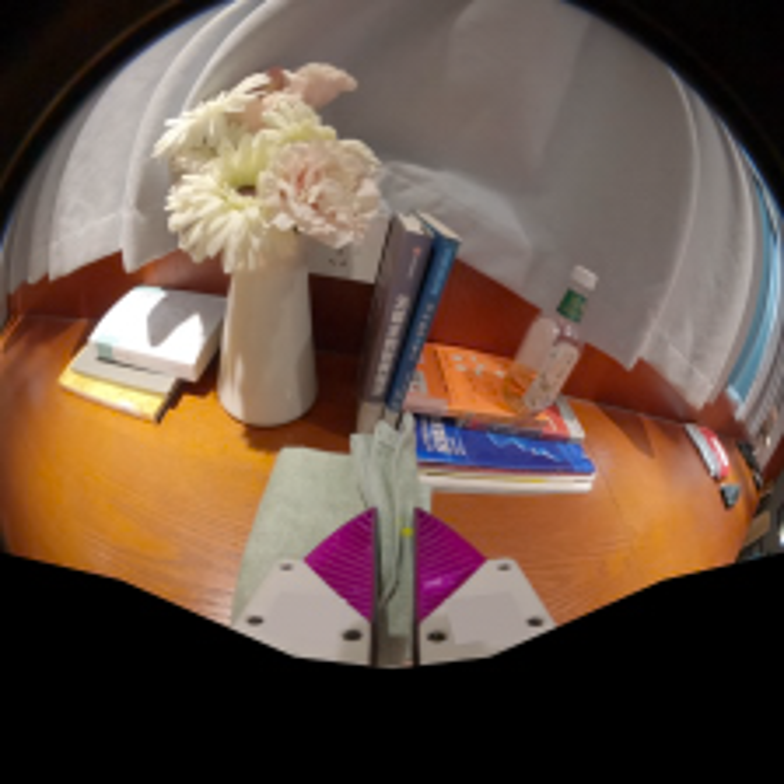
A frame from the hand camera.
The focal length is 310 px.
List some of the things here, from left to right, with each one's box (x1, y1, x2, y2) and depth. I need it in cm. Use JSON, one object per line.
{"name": "white book", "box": [88, 287, 228, 382], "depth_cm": 31.5}
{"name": "white flower", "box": [168, 172, 294, 273], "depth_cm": 14.0}
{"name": "white vase", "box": [217, 245, 318, 427], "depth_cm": 30.3}
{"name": "white flower", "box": [256, 140, 382, 248], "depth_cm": 15.7}
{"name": "gray upright book", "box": [357, 214, 430, 434], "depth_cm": 22.3}
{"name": "blue upright book", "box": [385, 214, 462, 427], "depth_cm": 21.2}
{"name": "orange book", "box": [402, 343, 584, 441], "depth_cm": 40.2}
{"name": "blue paperback book", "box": [416, 416, 595, 476], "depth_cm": 35.0}
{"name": "white book", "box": [420, 472, 595, 494], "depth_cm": 32.2}
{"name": "clear plastic bottle", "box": [504, 266, 598, 413], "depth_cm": 32.6}

